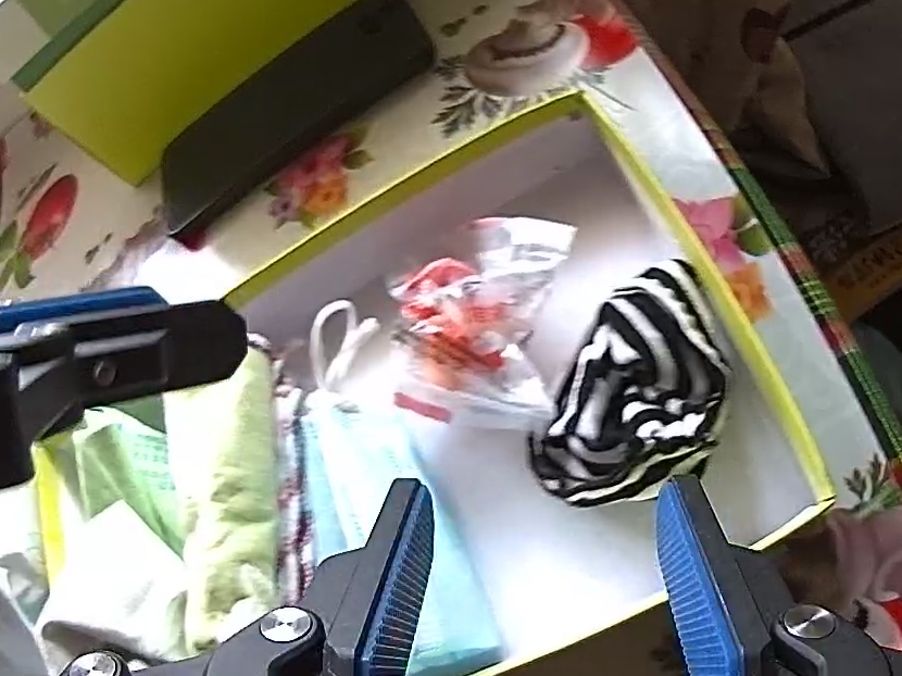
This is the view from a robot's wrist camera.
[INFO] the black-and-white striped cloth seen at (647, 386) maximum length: 6.6 cm
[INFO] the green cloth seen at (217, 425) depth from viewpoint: 19.8 cm
